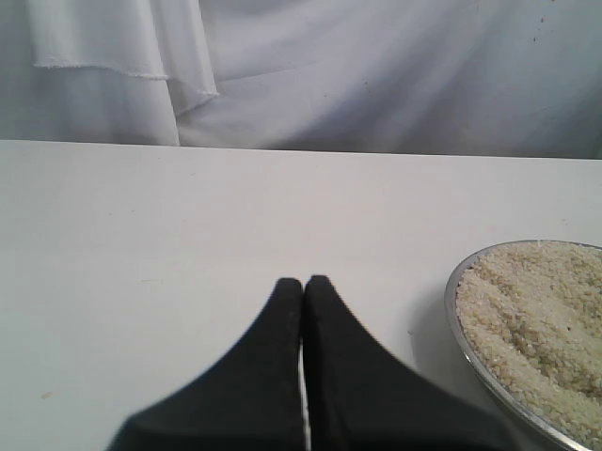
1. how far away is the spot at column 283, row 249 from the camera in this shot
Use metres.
0.458 m
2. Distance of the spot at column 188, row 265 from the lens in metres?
0.436 m
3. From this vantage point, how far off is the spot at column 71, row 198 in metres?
0.535 m
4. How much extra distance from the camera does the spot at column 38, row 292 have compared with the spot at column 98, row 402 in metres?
0.084 m
